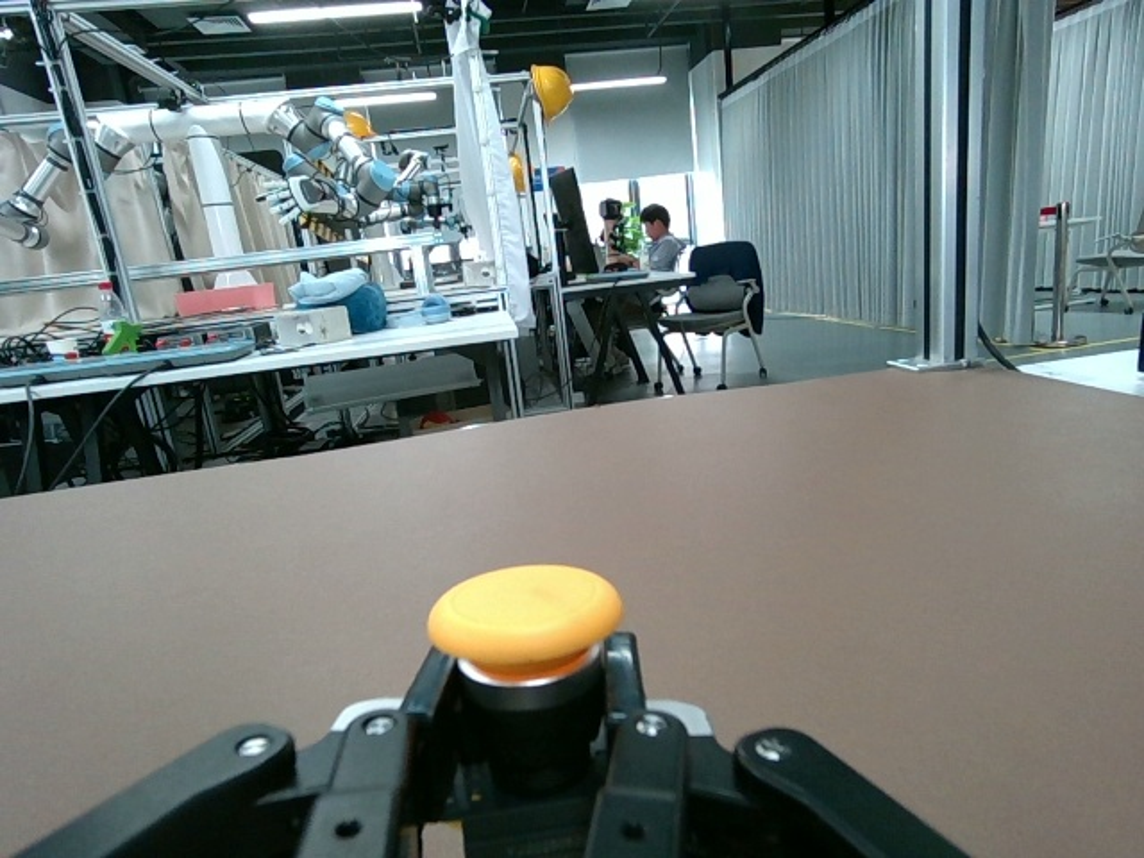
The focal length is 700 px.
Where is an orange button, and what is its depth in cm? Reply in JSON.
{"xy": [522, 621], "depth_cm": 11.8}
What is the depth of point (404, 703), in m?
0.131
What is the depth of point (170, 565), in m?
0.385
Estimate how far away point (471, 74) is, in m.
2.188
